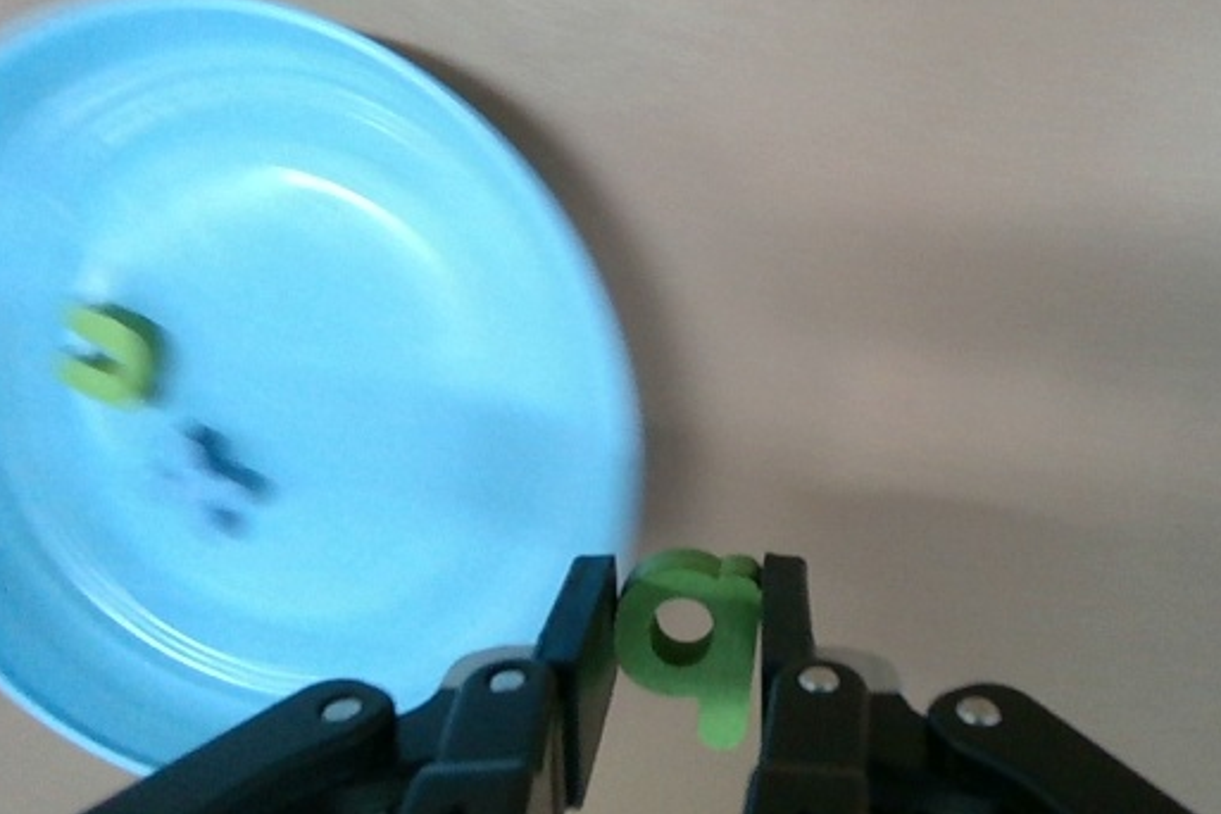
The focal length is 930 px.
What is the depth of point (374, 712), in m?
0.109
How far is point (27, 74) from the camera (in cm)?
21.2
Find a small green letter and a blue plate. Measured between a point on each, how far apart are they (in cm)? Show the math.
Small green letter: at (120, 374), depth ≈ 23.2 cm
Blue plate: at (358, 481), depth ≈ 23.6 cm
Offset across the image ≈ 6.6 cm
Depth offset = 23.6 − 23.2 = 0.4 cm
Distance = √(offset across the image² + depth offset²) = √(6.6² + 0.4²) = 6.6 cm
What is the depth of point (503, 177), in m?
0.206
